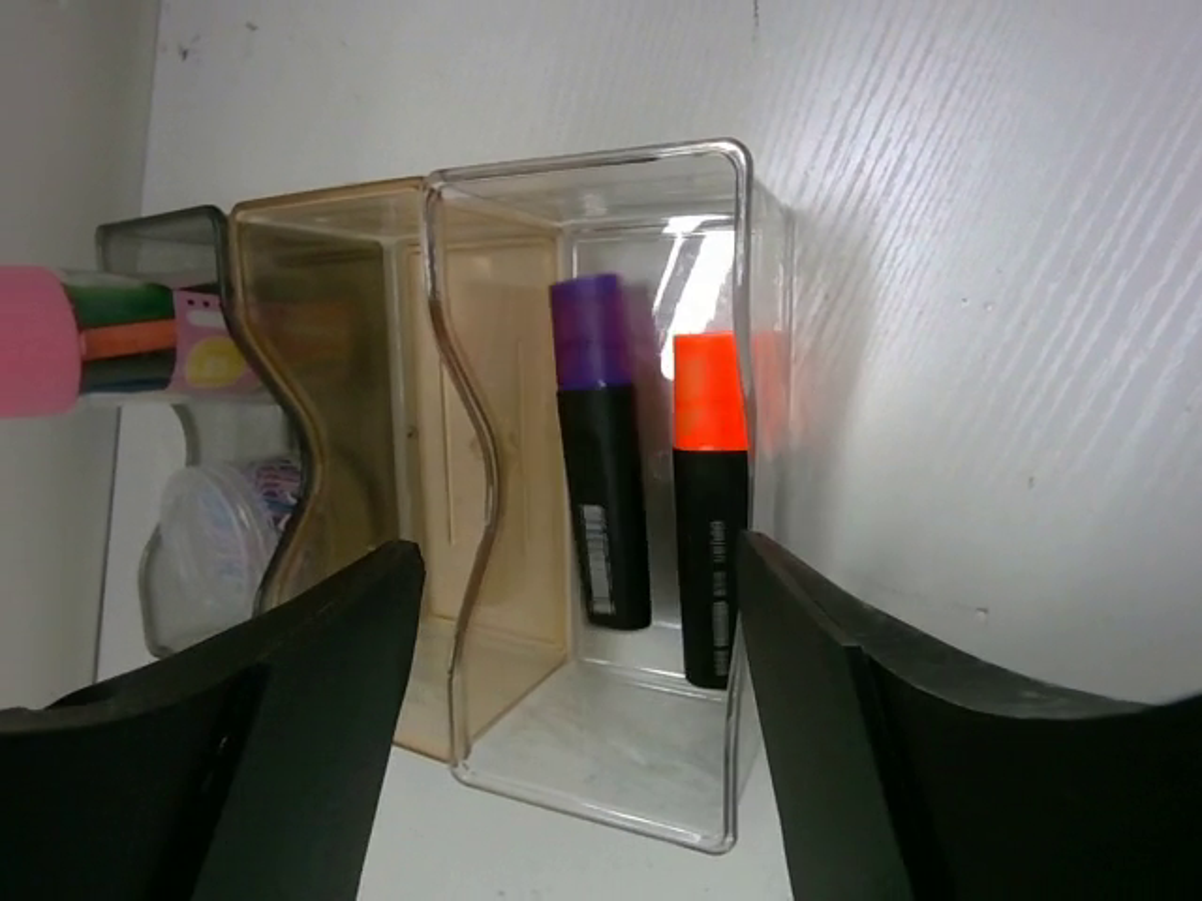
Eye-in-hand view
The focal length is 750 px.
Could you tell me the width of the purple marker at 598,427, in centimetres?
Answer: 2.2 centimetres
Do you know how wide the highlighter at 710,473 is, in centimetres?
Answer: 2.0 centimetres
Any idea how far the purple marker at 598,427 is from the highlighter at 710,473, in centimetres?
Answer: 3.6 centimetres
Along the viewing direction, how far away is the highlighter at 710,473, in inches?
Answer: 8.1 inches
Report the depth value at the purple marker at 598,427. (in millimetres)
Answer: 216 millimetres
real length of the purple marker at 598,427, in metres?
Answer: 0.105 metres
